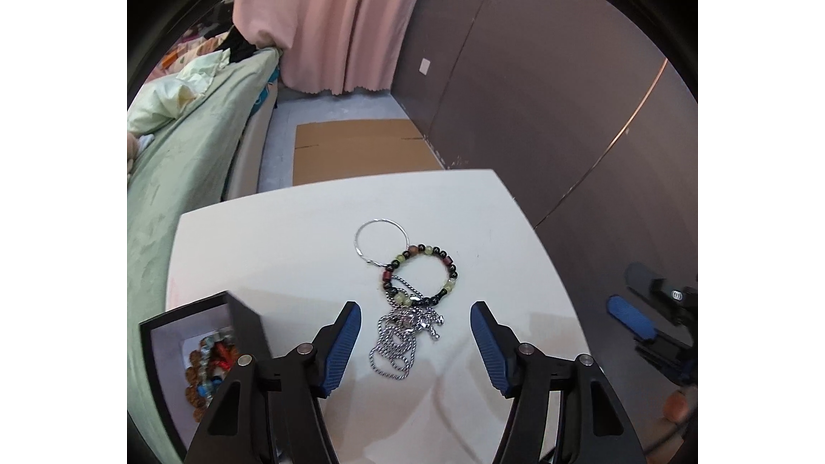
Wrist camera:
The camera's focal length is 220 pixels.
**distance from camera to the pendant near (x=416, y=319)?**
It's about 17.1 cm away.

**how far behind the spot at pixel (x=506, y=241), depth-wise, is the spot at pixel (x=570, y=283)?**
By about 28.0 cm.

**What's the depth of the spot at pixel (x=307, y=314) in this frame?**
The camera is 15.2 cm from the spot at pixel (x=307, y=314).

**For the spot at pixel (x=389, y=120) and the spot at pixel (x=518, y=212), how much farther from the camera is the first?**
Just about 85.7 cm.

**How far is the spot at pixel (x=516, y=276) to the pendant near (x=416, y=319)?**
roughly 12.1 cm

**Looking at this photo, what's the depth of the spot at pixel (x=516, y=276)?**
It's roughly 21.8 cm from the lens.

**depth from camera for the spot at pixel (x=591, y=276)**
Approximately 44.7 cm.

